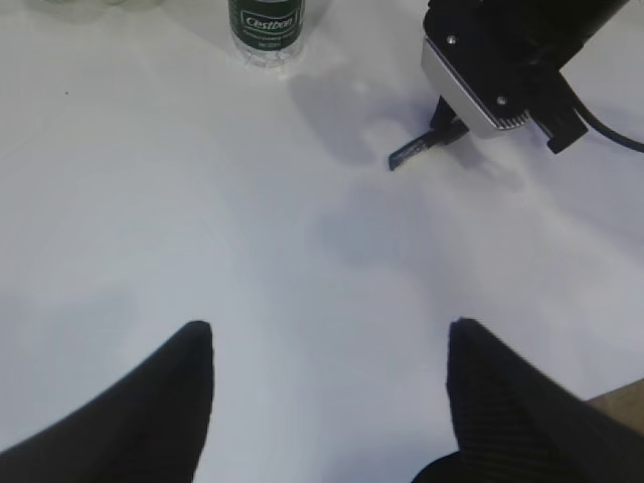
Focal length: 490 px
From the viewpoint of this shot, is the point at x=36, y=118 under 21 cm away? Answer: Nope.
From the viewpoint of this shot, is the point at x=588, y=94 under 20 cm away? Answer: Nope.
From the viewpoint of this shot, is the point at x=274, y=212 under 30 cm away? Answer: Nope.
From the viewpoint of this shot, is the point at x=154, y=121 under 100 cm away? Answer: Yep.
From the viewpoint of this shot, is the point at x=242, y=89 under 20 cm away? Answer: Nope.
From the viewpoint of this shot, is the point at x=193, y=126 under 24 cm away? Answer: Nope.
